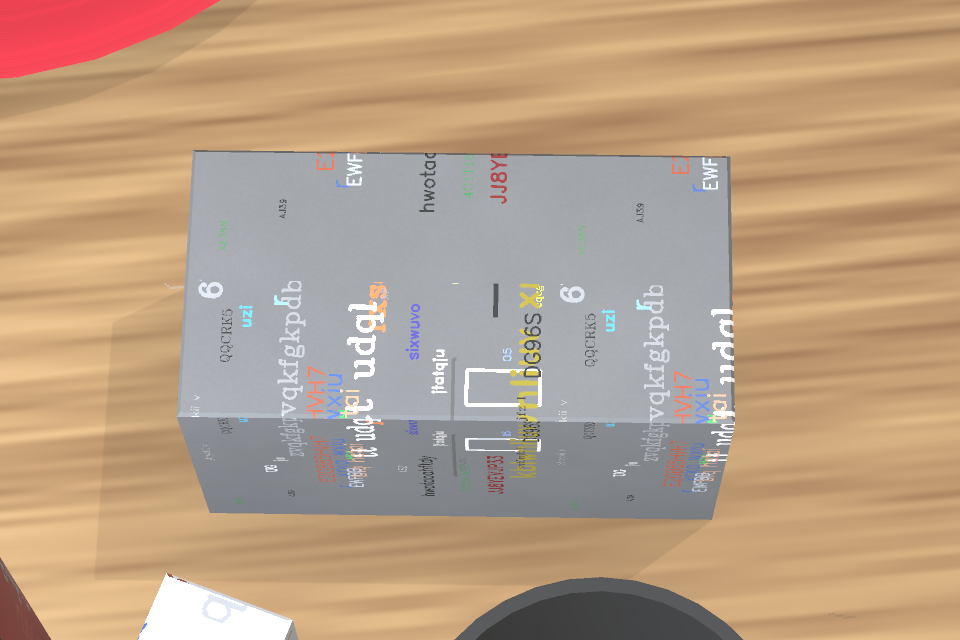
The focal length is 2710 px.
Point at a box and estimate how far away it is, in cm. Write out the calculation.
Position in the image: (458, 334)
Edge pixels: (182, 330), (733, 338)
Size in the image = sqrt((733 - 182)**2 + (338 - 330)**2) = 551 px
Physical size ~ 12.1 cm
Depth = focal length * physical size / size in the image = 2710 * 12.1 / 551 = 59.5 cm
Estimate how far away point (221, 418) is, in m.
0.591
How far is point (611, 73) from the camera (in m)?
0.700
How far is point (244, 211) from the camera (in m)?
0.608
